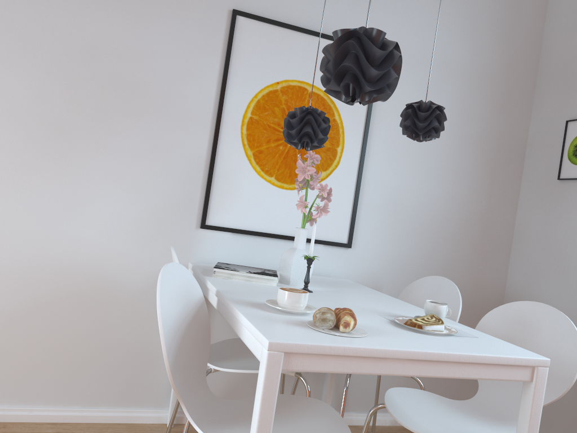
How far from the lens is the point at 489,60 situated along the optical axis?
2842mm

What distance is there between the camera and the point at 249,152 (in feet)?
7.97

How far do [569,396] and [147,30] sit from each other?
8.78ft

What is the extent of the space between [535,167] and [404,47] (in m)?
1.04

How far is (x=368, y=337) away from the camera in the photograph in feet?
4.34

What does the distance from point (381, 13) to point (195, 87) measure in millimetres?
1074

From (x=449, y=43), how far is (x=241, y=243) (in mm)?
1595

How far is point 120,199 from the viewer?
2.27 meters

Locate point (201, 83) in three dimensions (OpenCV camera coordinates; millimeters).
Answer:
(-340, -599, 2352)

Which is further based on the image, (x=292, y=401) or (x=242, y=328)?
(x=292, y=401)

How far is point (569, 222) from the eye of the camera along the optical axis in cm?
260

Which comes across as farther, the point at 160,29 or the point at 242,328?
the point at 160,29

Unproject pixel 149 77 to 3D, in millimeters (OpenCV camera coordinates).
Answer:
(-569, -609, 2281)

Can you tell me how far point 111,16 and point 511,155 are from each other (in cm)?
229

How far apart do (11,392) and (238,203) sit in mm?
1290

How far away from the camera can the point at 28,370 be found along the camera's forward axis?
2181 millimetres

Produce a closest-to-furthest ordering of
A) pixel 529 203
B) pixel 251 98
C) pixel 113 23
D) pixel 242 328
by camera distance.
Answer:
pixel 242 328, pixel 113 23, pixel 251 98, pixel 529 203

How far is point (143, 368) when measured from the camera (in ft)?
7.65

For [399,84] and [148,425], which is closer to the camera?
[148,425]

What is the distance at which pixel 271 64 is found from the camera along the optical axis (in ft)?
8.01

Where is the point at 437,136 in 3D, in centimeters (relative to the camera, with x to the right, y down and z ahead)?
(63, -29, 192)

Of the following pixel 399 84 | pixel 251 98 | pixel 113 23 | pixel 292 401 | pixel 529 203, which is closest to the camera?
pixel 292 401

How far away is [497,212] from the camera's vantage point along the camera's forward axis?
2906 millimetres
